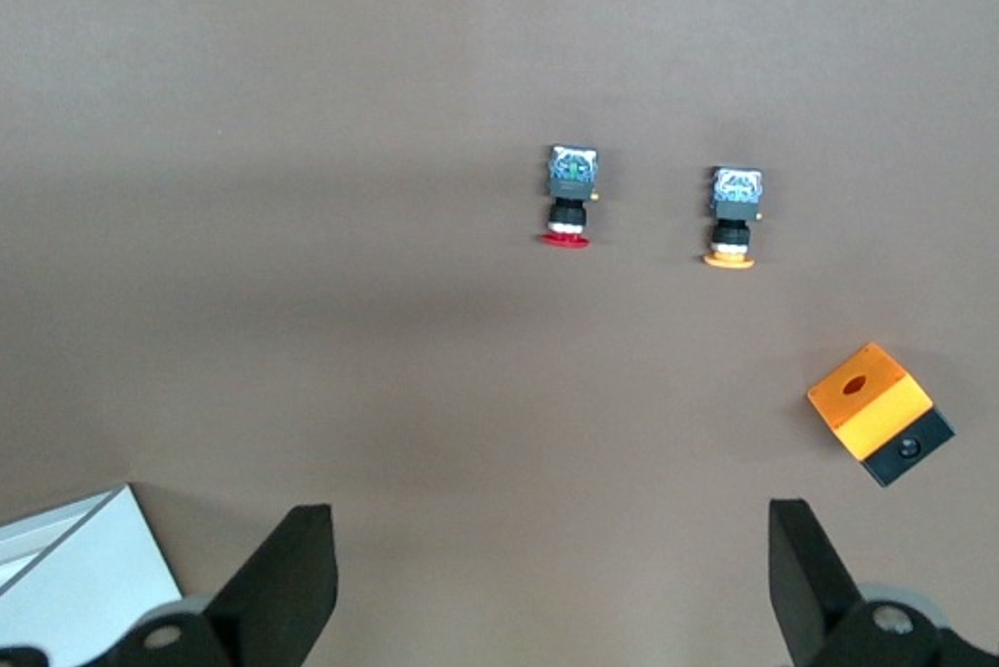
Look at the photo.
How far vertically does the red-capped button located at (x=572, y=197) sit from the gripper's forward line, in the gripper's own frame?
0.049 m up
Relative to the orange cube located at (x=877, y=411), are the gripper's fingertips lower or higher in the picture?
lower
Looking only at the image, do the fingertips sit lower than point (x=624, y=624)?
no
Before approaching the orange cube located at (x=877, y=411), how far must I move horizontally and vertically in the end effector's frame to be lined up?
0.222 m right, then 0.109 m down
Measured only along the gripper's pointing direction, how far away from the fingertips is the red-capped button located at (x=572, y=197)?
0.406 m
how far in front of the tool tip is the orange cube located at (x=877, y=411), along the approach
0.376 m
